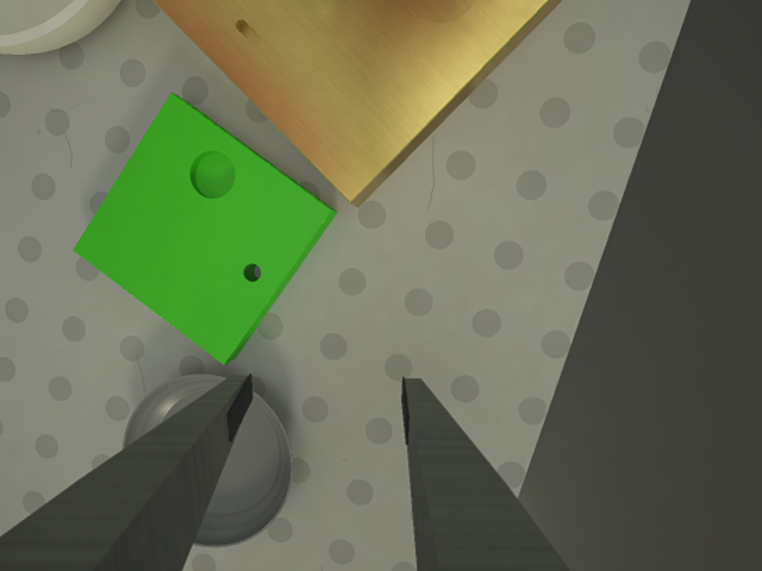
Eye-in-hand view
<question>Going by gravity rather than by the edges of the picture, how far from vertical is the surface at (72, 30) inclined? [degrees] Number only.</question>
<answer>9</answer>
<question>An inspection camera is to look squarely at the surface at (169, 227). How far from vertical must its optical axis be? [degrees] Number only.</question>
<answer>0</answer>
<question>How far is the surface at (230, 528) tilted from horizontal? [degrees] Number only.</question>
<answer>47</answer>
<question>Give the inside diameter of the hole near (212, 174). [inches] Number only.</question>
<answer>0.9</answer>
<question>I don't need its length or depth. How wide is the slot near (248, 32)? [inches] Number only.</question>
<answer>0.2</answer>
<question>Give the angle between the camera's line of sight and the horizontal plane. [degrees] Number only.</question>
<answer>83</answer>
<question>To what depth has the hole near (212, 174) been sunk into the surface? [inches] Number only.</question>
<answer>0.2</answer>
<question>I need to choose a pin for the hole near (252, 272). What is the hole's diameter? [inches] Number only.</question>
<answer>0.3</answer>
